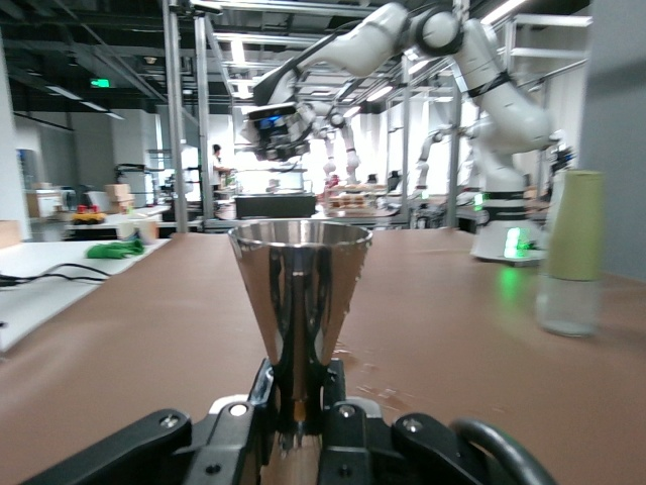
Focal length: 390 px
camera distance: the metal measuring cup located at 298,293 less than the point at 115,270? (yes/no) yes
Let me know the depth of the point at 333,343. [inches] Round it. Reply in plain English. It's 5 inches away.
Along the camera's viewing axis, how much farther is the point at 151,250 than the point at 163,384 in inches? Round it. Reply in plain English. The gap is 35 inches.
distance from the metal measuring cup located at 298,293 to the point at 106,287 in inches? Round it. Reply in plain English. It's about 34 inches.
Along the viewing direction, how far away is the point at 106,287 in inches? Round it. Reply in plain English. Its depth is about 33 inches.
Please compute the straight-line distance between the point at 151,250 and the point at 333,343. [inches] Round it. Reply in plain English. Roughly 52 inches in a straight line.
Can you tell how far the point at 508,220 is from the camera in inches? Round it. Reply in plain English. Its depth is about 41 inches.
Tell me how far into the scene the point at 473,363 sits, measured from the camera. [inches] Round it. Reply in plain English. The camera is 19 inches from the point at 473,363.
